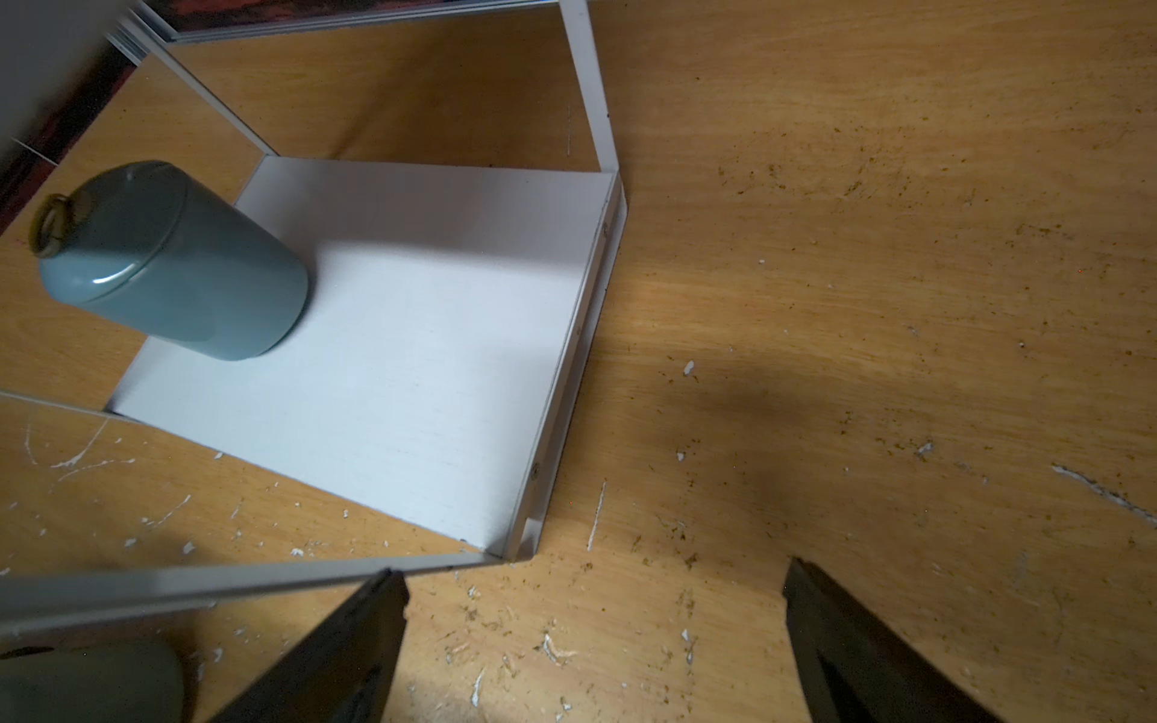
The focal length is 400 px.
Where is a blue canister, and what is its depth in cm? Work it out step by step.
Pixel: (154, 257)
Edges: (143, 331), (198, 183)
Size in the image = sqrt((198 - 143)**2 + (331 - 183)**2) = 158 px
True size ~ 7.2 cm
Distance = focal length * true size / size in the image = 400 * 7.2 / 158 = 18.2 cm
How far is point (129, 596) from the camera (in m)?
0.060
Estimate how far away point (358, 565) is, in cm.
10.1
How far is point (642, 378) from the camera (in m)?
0.224
